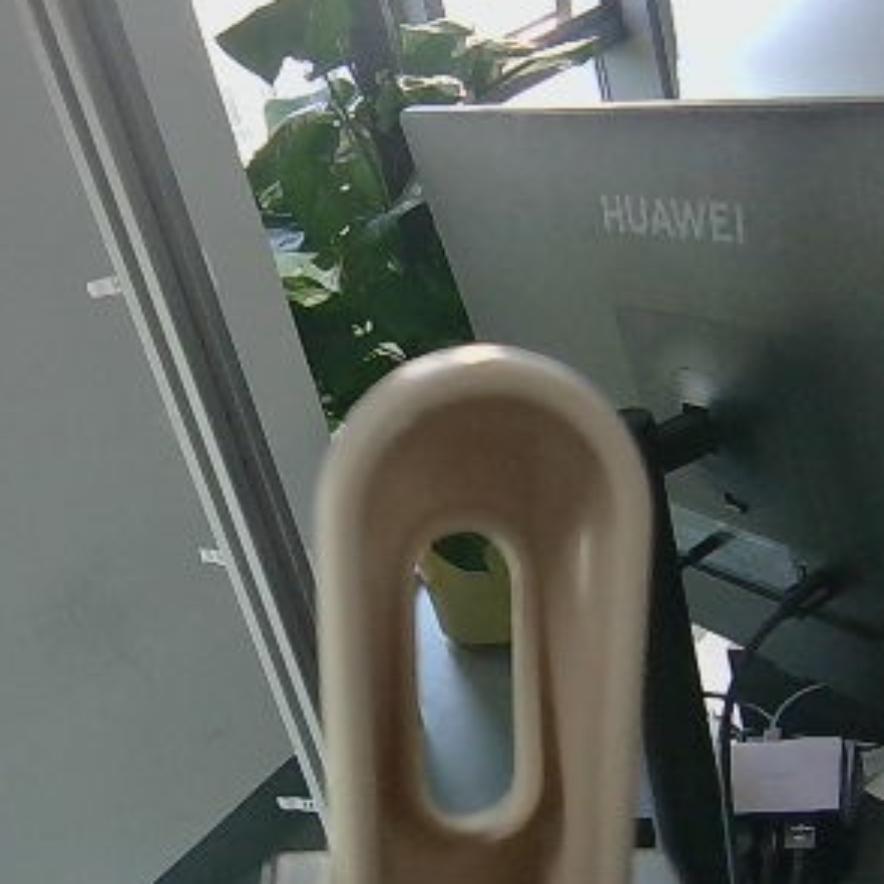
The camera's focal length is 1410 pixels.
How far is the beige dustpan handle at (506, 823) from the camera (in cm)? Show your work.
Physical size ≈ 2.8 cm
Edges: (332, 823), (629, 823)
Apparent size = 629 − 332 = 297 px
Depth = focal length × physical size / apparent size = 1410 × 2.8 / 297 = 13.3 cm
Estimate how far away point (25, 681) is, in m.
1.900
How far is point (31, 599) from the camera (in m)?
1.889
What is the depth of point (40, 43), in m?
0.575
